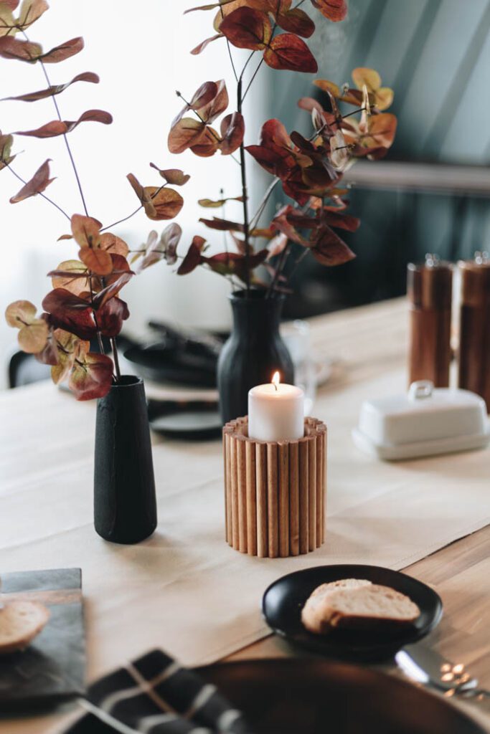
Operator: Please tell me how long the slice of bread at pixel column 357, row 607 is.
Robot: About 0.10 m.
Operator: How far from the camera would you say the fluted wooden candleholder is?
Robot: I'd say 1.33 m.
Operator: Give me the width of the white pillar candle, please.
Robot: Probably around 0.06 m.
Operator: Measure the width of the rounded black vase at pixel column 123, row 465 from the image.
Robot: Close to 0.06 m.
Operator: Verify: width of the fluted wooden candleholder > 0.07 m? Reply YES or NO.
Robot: YES.
